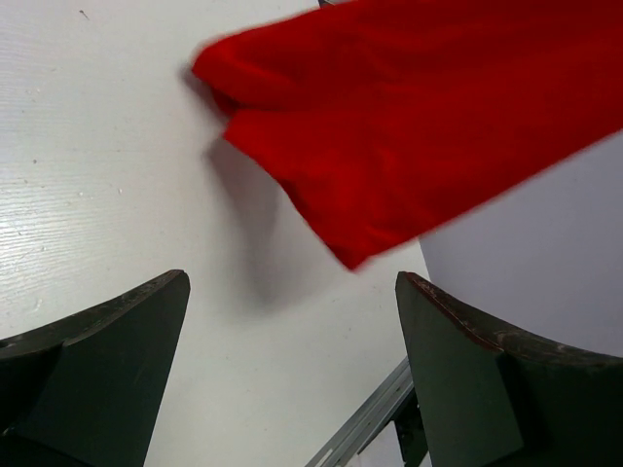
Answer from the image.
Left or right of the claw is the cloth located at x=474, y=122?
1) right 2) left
1
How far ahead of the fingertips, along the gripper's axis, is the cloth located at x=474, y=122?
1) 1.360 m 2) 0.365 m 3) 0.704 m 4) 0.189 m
4
